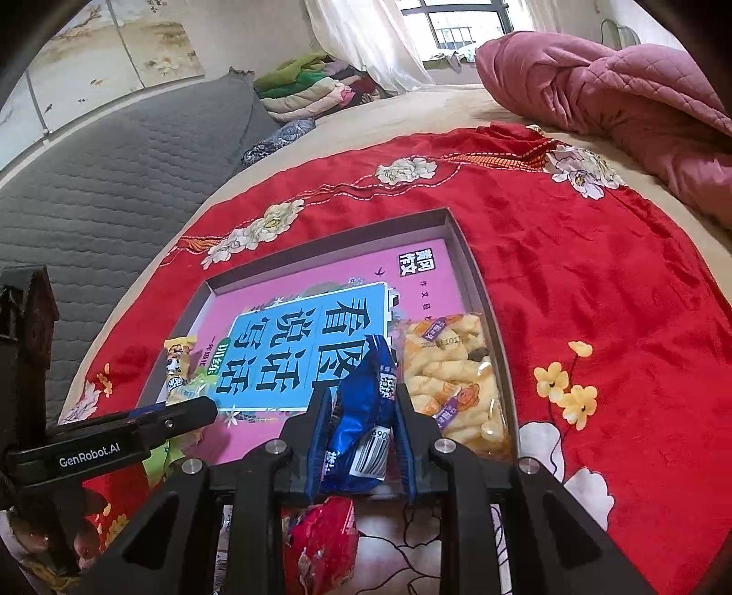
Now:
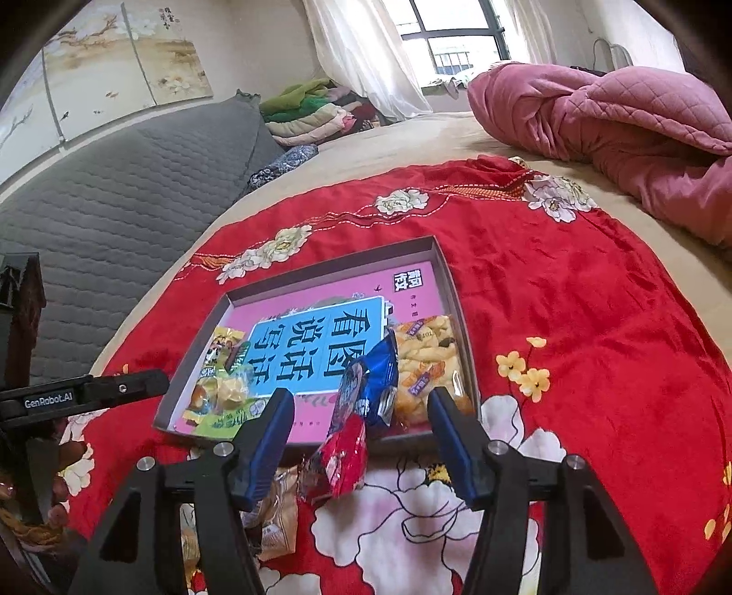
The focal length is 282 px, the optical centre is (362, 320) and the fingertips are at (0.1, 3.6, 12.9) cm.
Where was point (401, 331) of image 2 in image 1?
[414, 333]
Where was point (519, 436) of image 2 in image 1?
[558, 475]
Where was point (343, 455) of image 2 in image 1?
[320, 554]
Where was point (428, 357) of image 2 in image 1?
[455, 375]
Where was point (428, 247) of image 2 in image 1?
[441, 222]
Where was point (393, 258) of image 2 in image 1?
[398, 235]
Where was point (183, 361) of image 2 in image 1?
[157, 363]
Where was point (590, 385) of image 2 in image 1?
[641, 407]
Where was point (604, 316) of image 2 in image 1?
[650, 314]
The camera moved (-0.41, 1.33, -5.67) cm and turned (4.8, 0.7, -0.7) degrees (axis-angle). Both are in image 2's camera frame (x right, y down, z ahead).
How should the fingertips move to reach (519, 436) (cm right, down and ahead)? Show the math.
Same point in image 1: (558, 475)
Lens distortion: too large to triangulate
Depth by eye ≈ 15.0 cm
Right of the camera ≈ 10.1 cm
Down from the camera ≈ 7.5 cm
Offset = (right, down, depth) − fingertips = (10.1, 7.5, 15.0) − (0.1, 3.6, 12.9) = (10.0, 3.9, 2.1) cm
Between the fingers? no
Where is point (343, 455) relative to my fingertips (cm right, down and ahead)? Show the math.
Same point in image 1: (320, 554)
Lens distortion: too large to triangulate
Depth by eye ≈ 11.1 cm
Right of the camera ≈ -0.8 cm
Down from the camera ≈ 5.8 cm
Offset = (right, down, depth) − fingertips = (-0.8, 5.8, 11.1) − (0.1, 3.6, 12.9) = (-0.9, 2.2, -1.8) cm
Between the fingers? maybe
